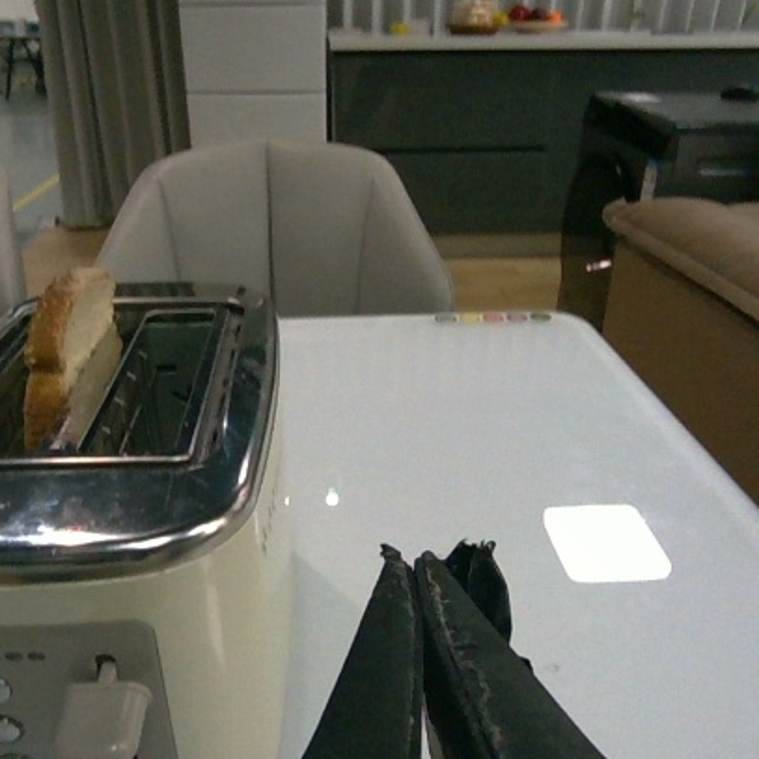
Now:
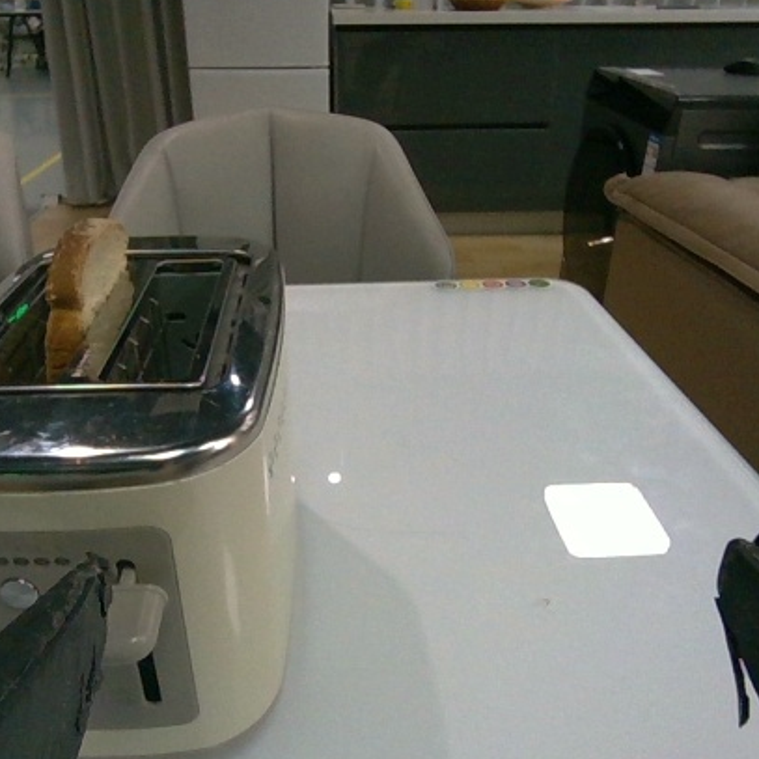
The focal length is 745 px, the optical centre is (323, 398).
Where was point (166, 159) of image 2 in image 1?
[161, 189]
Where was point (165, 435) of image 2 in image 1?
[149, 520]
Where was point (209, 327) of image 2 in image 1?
[200, 384]
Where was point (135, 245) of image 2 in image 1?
[123, 292]
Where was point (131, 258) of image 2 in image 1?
[118, 308]
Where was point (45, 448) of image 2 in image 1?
[19, 535]
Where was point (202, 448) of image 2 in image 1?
[190, 534]
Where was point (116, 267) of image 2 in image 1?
[102, 318]
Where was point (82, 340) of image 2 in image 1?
[64, 404]
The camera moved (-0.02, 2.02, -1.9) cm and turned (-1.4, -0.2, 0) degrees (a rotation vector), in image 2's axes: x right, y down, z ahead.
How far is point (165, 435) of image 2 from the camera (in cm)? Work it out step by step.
Same point in image 1: (149, 520)
Lens distortion: small
Corrected for the turn = (149, 520) rotated by (1.4, 0.2, 0) degrees = (152, 501)
Shift in y = 501 − 435 = 66 px
Pixels from centre = 501 − 398 = 103 px
Depth = (focal length × move down − pixels from centre × move ahead) ÷ shift = (745 × 2.02 − 103 × (-1.9)) ÷ 66 = (1504.9 − (-195.7)) ÷ 66 = 1700.6 ÷ 66 = 25.8 cm
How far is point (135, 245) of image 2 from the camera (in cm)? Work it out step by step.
Same point in image 1: (123, 292)
Lens distortion: small
Corrected for the turn = (123, 292) rotated by (1.4, 0.2, 0) degrees = (125, 273)
Shift in y = 273 − 245 = 28 px
Pixels from centre = 273 − 398 = -125 px
Depth = (focal length × move down − pixels from centre × move ahead) ÷ shift = (745 × 2.02 − (-125) × (-1.9)) ÷ 28 = (1504.9 − 237.5) ÷ 28 = 1267.4 ÷ 28 = 45.3 cm
